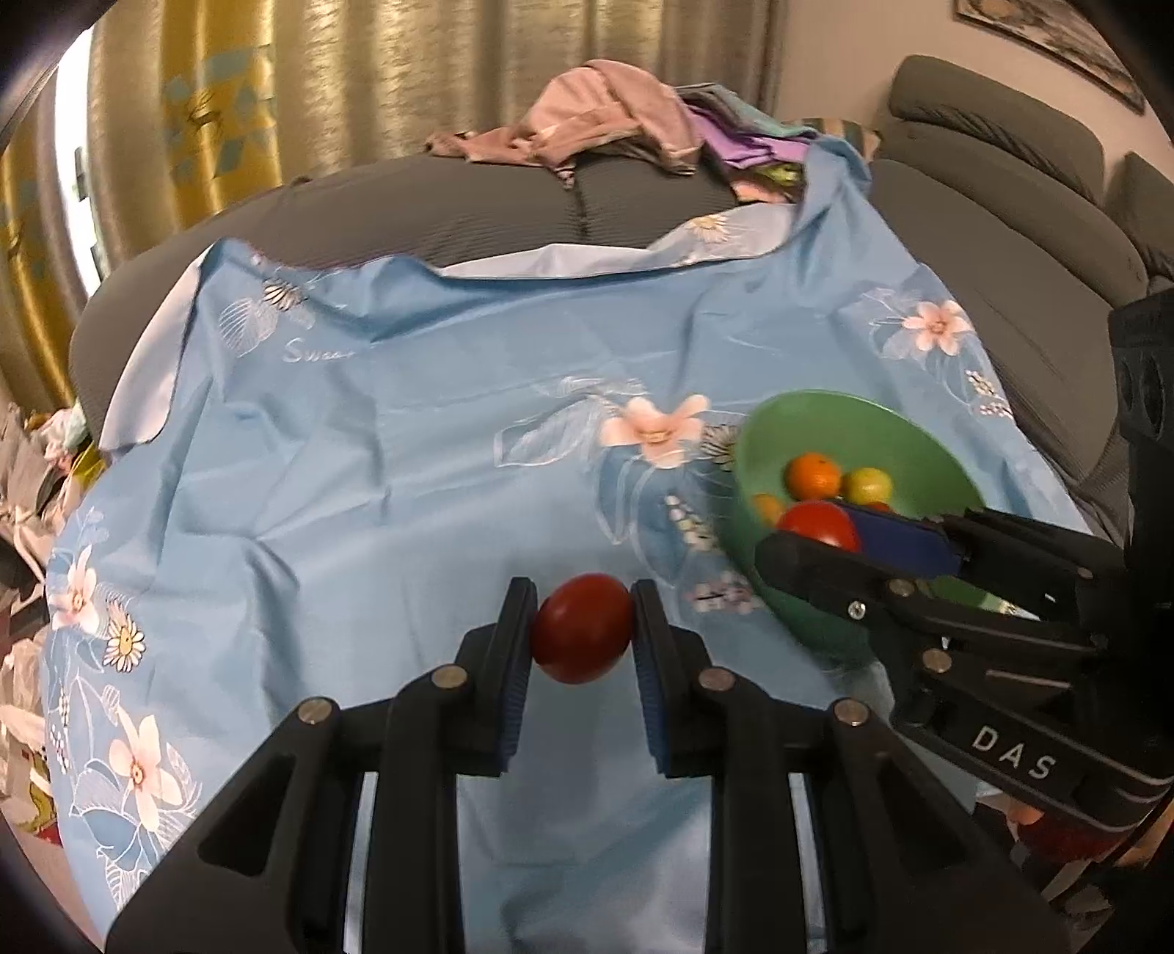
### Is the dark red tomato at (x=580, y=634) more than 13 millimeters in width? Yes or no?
yes

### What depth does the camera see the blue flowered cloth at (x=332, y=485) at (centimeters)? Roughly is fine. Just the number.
29

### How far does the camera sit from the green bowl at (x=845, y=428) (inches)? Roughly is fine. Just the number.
12

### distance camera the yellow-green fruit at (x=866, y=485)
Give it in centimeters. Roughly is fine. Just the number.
31

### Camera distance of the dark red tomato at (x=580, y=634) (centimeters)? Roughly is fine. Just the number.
10

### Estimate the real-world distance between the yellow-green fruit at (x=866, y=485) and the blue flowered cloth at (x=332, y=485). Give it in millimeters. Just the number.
402

